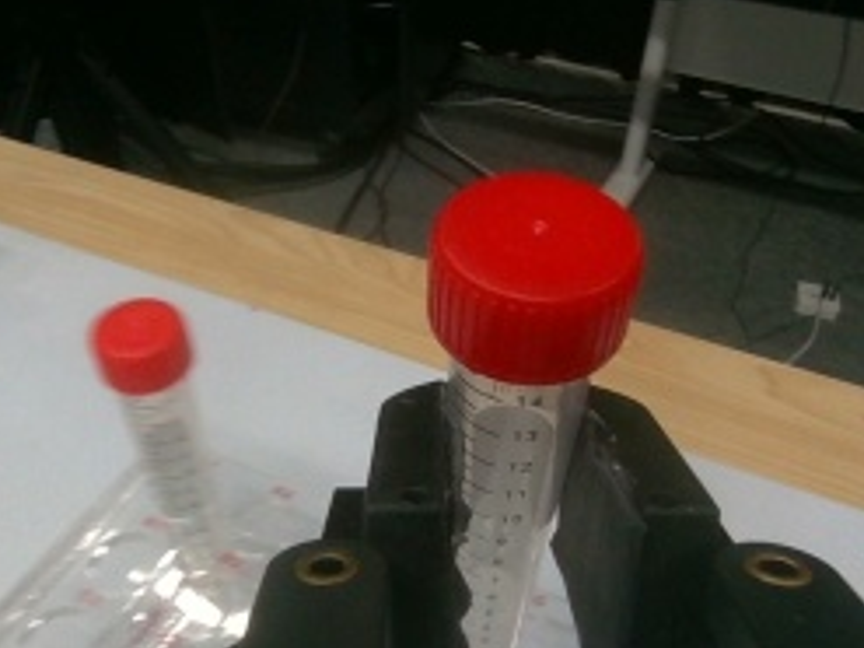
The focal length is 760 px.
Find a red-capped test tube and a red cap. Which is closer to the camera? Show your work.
Red-capped test tube: pixel (141, 341), depth: about 16.3 cm
Red cap: pixel (540, 250), depth: about 6.1 cm
Comparison: 6.1 < 16.3
Answer: red cap
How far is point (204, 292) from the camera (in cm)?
37.6
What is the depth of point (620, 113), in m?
1.848
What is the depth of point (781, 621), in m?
0.062
